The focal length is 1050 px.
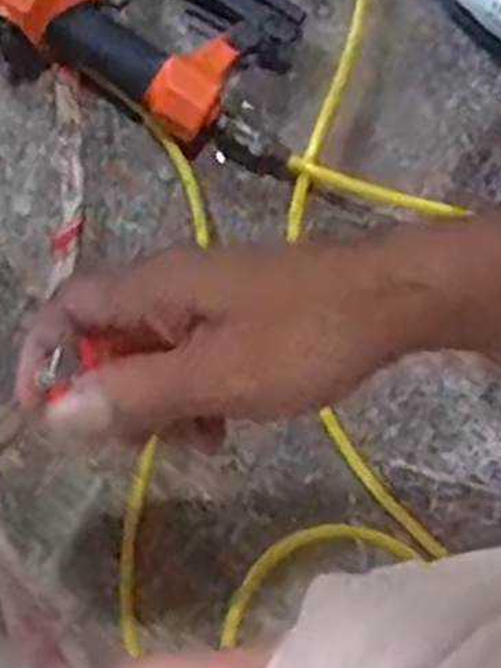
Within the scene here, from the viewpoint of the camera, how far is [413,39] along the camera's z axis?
792 mm

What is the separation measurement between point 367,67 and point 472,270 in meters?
0.474

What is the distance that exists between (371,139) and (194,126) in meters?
0.140

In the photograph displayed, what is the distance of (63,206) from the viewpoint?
773 millimetres

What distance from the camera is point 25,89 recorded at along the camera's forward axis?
2.526 ft

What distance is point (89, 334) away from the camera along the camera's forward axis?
38.1 centimetres

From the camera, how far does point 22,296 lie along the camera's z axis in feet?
2.503

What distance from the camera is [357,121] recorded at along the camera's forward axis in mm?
785

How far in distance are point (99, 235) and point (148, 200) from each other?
1.78 inches

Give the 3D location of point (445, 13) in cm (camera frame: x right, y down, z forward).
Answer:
(14.9, -24.7, 79.4)

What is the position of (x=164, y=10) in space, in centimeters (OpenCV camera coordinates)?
(-6.5, -24.7, 77.4)

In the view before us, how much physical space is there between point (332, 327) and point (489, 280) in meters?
0.053

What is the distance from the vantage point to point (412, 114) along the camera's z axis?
78.6 cm

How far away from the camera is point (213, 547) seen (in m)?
0.767

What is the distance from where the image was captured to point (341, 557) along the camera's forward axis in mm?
764

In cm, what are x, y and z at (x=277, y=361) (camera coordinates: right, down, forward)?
(0.9, 0.8, 34.9)

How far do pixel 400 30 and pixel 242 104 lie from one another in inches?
5.34

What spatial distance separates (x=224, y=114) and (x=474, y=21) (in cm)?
20.9
